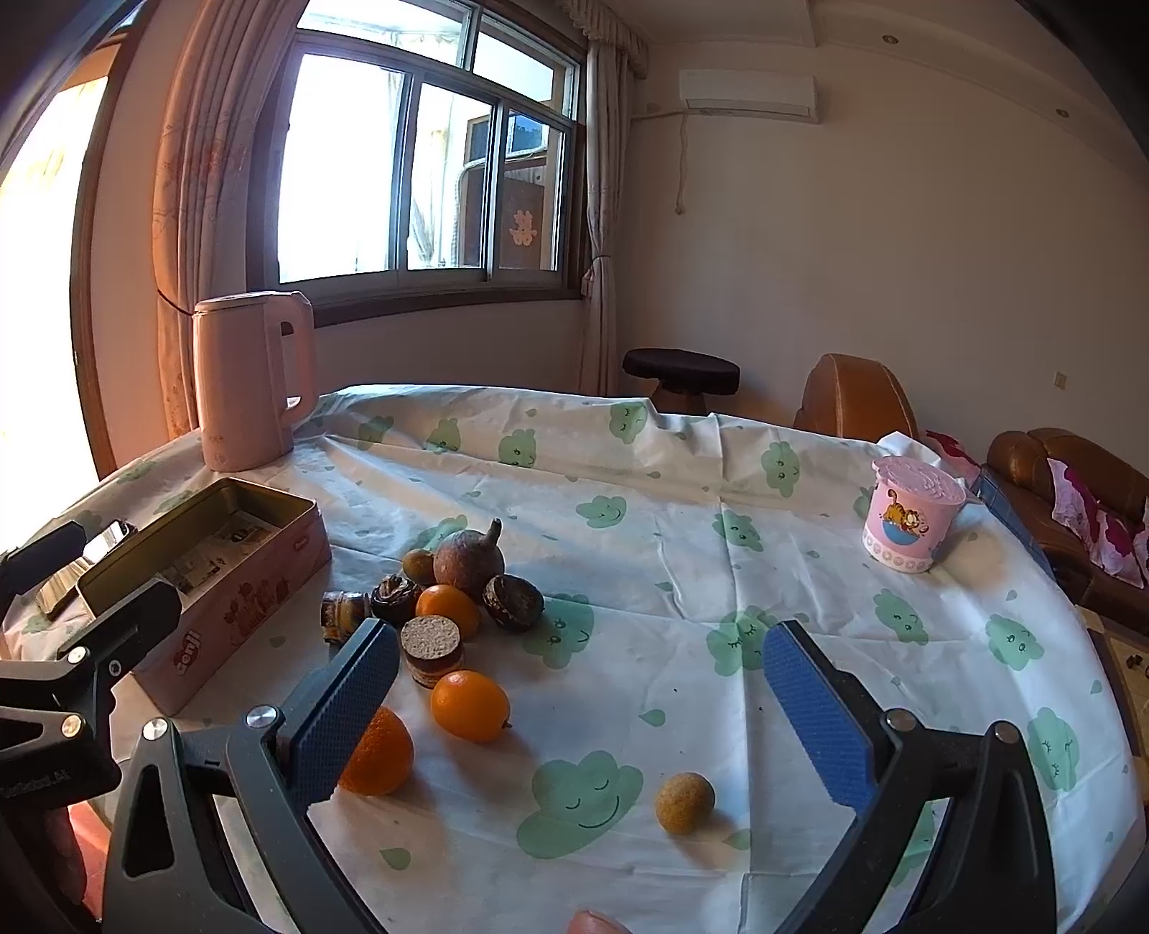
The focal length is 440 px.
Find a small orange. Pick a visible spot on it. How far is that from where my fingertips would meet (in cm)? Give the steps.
Where the fingertips would meet: at (583, 616), depth ≈ 12.9 cm
Small orange: at (449, 609), depth ≈ 24.2 cm
Forward = object depth - fingertip depth = 24.2 - 12.9 = 11.3 cm
Right of the fingertips ≈ -7.6 cm
Down from the fingertips ≈ 3.0 cm
Distance = √(forward² + right² + down²) = √(11.3² + (-7.6)² + 3.0²) = 13.9 cm
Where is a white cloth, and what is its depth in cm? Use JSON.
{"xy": [647, 504], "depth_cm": 42.1}
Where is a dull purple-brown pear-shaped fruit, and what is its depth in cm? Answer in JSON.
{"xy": [471, 557], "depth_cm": 26.6}
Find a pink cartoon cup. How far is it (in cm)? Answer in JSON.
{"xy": [913, 521], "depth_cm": 30.8}
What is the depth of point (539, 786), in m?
0.172
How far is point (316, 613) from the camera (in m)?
0.254
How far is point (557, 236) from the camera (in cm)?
206.5
